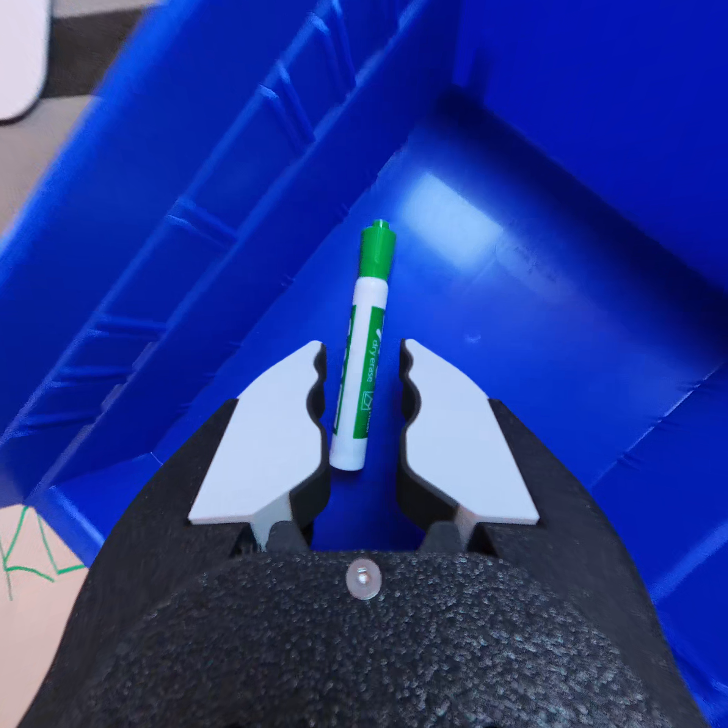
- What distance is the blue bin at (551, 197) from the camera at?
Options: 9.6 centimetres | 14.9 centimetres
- 14.9 centimetres
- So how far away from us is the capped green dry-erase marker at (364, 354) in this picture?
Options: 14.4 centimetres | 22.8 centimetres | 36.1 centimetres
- 14.4 centimetres
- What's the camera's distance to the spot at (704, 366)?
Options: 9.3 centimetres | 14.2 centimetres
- 14.2 centimetres
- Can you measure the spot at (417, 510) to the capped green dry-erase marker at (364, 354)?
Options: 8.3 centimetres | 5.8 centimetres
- 8.3 centimetres
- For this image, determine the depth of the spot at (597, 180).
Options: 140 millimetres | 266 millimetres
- 140 millimetres
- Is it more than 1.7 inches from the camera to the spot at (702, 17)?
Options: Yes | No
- Yes
